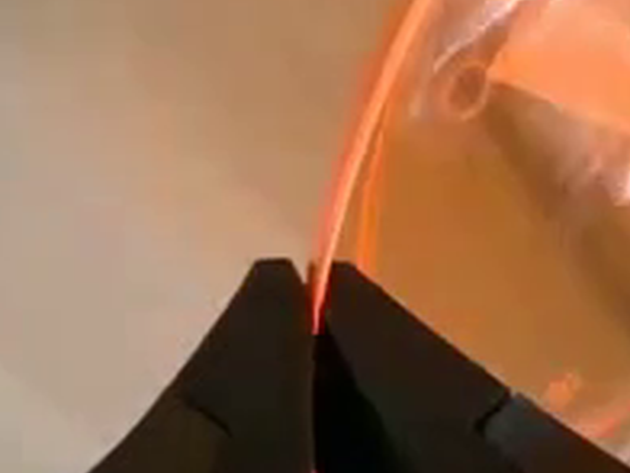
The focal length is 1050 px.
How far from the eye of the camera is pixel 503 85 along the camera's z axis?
0.172m

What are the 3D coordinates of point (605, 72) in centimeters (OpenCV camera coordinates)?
(5.0, -2.8, 18.3)

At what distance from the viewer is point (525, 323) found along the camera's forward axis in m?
0.194

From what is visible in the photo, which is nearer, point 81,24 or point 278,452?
point 278,452

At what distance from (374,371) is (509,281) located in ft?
0.361

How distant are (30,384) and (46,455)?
0.016m

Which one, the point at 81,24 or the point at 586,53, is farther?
the point at 586,53

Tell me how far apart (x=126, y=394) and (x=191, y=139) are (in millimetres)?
46

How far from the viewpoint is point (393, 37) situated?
162 mm

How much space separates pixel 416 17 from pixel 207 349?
0.297ft

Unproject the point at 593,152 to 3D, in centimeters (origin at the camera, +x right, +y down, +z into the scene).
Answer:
(4.9, -1.5, 18.8)

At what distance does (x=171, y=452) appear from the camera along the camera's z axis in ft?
0.218

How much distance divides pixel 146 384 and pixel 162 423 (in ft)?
0.354

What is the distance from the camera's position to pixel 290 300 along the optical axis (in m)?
0.096

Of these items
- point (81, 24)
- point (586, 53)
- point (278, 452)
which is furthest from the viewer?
point (586, 53)

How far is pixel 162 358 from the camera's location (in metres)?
0.175

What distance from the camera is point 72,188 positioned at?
0.151 meters

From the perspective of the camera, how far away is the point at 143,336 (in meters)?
0.171

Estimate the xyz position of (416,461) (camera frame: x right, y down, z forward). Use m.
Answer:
(0.006, 0.015, 0.072)

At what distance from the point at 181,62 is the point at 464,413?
0.290 feet

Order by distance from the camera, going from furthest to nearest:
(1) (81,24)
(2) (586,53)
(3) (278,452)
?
(2) (586,53) > (1) (81,24) > (3) (278,452)

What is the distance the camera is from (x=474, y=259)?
7.15 inches
